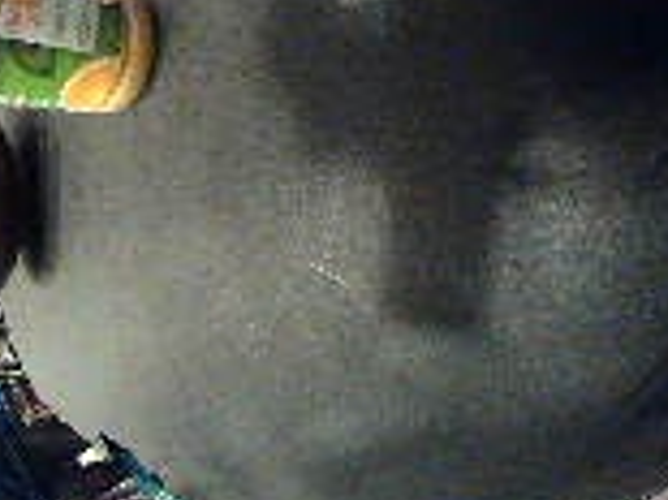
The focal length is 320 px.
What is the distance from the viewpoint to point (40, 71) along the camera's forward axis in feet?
0.270

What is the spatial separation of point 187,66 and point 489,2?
0.124m

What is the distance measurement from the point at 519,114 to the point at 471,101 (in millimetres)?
13

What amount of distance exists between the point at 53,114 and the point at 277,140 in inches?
9.74

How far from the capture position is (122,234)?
0.173 meters

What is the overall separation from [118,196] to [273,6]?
142mm

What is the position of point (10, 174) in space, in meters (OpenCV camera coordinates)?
(-0.314, -0.031, 0.233)

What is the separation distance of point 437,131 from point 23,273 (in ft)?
1.575

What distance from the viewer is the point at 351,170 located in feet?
0.331

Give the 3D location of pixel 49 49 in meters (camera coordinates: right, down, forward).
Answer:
(-0.110, -0.062, 0.079)

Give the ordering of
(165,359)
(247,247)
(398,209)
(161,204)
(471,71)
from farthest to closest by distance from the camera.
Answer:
(165,359) → (161,204) → (247,247) → (398,209) → (471,71)

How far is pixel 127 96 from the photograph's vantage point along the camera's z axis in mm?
128

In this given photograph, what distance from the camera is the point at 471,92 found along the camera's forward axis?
79 mm

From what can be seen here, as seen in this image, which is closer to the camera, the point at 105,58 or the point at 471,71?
the point at 471,71

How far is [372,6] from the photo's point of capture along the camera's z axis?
8.0 cm

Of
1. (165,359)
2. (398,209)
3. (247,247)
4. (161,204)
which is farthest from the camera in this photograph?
(165,359)

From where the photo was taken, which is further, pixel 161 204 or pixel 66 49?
pixel 161 204

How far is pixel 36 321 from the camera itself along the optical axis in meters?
0.330

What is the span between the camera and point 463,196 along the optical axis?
0.090 metres

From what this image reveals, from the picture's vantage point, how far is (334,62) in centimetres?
9.2

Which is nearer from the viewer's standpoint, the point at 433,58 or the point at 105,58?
the point at 433,58

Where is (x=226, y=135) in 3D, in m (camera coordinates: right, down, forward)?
(-0.042, -0.042, 0.119)

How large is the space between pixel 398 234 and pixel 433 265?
0.52 inches
